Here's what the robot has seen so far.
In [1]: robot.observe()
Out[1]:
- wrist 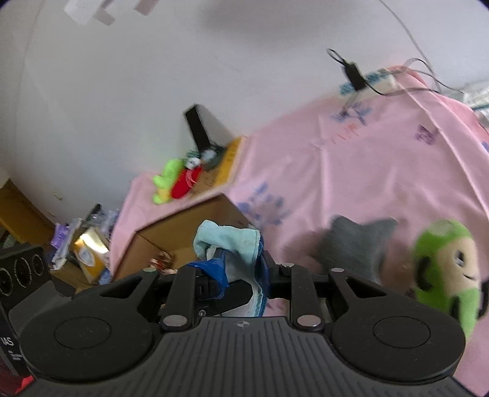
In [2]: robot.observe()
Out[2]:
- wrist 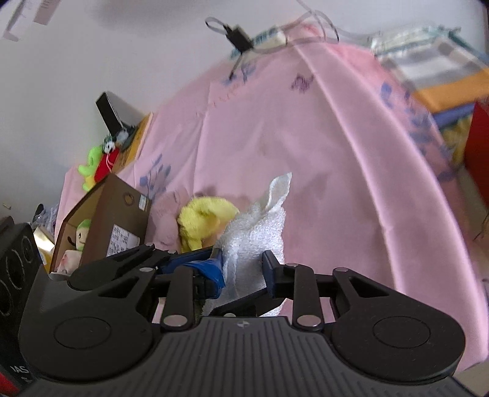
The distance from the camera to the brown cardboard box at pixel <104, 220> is 33.3 cm.
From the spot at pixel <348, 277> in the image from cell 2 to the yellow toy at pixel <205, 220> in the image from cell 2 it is 21.3 cm.
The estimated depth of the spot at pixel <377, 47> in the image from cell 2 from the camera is 44.4 cm.
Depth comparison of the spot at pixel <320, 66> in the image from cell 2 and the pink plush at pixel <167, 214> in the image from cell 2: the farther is the spot at pixel <320, 66> in the image from cell 2.
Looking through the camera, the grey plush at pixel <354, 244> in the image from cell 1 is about 21.2 cm away.
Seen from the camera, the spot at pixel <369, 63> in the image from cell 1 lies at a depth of 50.2 cm.
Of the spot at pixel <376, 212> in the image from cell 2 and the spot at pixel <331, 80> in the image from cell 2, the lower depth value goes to the spot at pixel <376, 212> in the image from cell 2.
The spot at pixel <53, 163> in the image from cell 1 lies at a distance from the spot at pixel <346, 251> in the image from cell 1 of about 172.9 cm.
